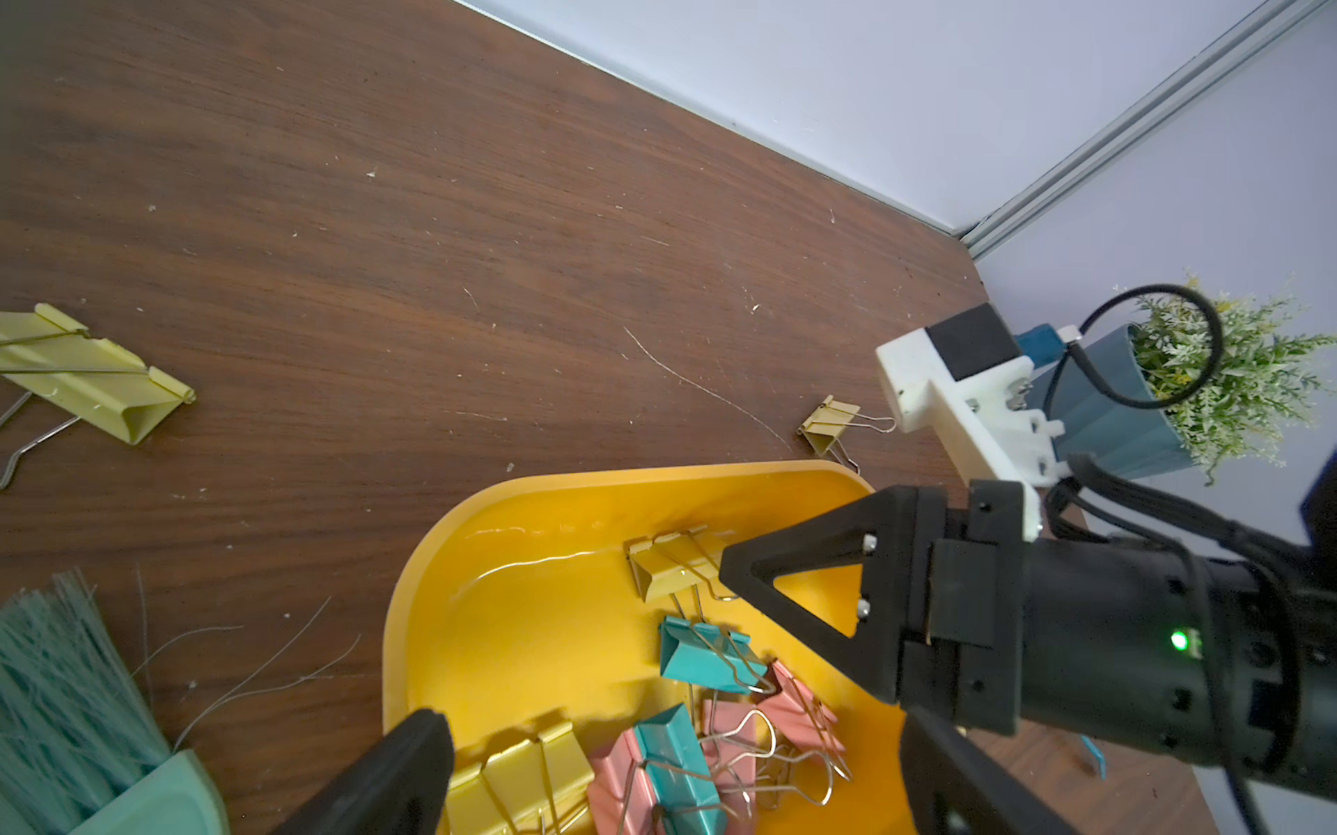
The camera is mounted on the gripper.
[request] What distance separates the pink clip located at (610, 763) from the camera? No need to be exact.
[reply] about 7 in
[request] Estimate depth: the teal binder clip located at (707, 656). No need to be exact.
[reply] about 9 in
[request] Measure longest side of the teal binder clip located at (707, 656). No need to be exact.
[reply] about 2 in
